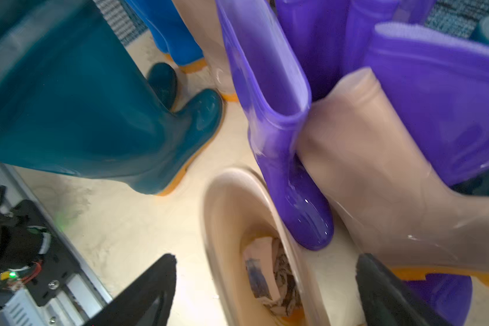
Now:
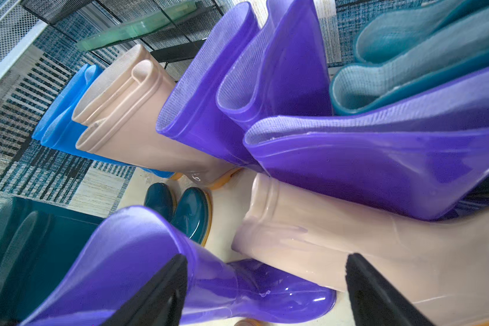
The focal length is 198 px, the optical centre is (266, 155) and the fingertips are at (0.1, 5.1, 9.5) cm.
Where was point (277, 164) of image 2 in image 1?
[389, 68]
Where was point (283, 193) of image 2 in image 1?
[379, 97]
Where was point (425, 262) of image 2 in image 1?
[427, 209]
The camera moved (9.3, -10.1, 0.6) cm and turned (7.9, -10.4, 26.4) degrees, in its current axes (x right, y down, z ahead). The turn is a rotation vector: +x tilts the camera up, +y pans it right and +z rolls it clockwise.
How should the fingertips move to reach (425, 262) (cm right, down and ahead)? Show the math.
Same point in image 1: (427, 209)
Lens distortion: small
Corrected for the turn = (427, 209) rotated by (-7.9, 10.4, -26.4) degrees = (519, 146)
Disparity in y = 146 - 262 = -116 px
Pixels from centre = 146 - 155 = -9 px
Depth = (focal length * move down - pixels from centre * move ahead) / disparity = (198 * (-10.1) - (-9) * 0.6) / (-116) = (-1999.8 - (-5.4)) / (-116) = -1994.4 / (-116) = 17.2 cm
Right of the camera ~ 13.8 cm
Down from the camera ~ 8.7 cm
From the fingertips = (right, down, depth) - fingertips = (13.8, 8.7, 17.2) - (0.1, 5.1, 9.5) = (13.7, 3.6, 7.7) cm
Would closing now pinch that exact spot? no
